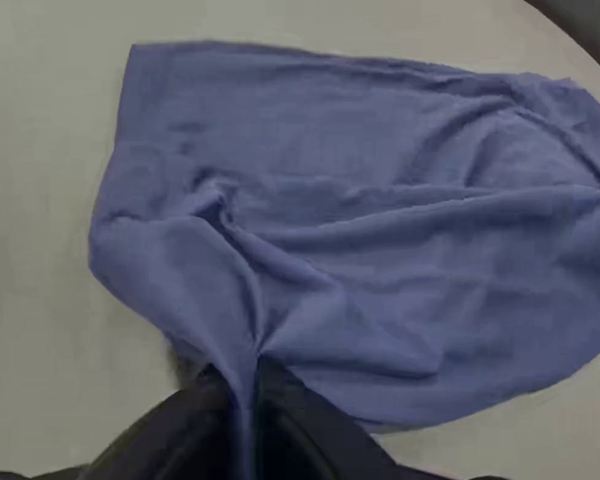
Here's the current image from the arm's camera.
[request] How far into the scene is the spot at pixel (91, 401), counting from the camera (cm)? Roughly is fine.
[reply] 14
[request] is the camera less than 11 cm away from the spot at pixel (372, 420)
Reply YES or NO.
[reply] NO
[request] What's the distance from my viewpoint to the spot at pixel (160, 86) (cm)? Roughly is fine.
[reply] 25
